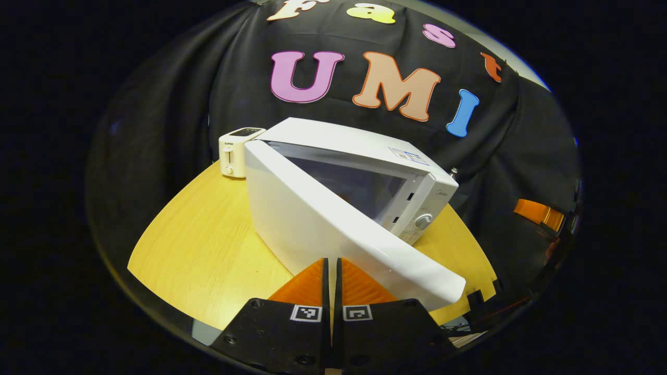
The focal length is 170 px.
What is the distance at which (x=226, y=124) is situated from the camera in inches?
24.55

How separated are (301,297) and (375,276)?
0.067 meters

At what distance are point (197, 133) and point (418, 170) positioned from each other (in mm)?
905

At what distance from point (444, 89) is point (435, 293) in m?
0.839

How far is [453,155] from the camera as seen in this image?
67.0 cm

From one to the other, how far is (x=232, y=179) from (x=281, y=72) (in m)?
0.543

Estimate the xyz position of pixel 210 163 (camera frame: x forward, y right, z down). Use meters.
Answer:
(0.725, -0.673, -0.173)

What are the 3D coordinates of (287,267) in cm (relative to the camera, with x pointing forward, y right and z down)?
(28.5, -8.9, 16.8)

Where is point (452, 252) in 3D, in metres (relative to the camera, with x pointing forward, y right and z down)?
(0.406, 0.391, 0.228)

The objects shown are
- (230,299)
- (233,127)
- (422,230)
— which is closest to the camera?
(230,299)

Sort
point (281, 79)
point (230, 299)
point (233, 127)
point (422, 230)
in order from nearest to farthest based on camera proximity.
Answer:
1. point (230, 299)
2. point (422, 230)
3. point (281, 79)
4. point (233, 127)

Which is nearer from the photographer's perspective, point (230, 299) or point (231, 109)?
point (230, 299)

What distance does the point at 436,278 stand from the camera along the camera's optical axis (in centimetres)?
9.1

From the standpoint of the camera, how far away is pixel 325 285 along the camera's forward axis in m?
0.098

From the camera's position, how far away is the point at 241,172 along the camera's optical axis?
1.693ft

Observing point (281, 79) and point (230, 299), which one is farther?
point (281, 79)

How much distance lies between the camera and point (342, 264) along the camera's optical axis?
127mm

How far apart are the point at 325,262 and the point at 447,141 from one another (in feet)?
2.731

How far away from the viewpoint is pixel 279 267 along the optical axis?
298 mm

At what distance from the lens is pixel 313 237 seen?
16.5cm

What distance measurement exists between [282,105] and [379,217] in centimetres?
63.1

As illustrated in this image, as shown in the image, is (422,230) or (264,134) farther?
(422,230)

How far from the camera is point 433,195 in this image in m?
0.285
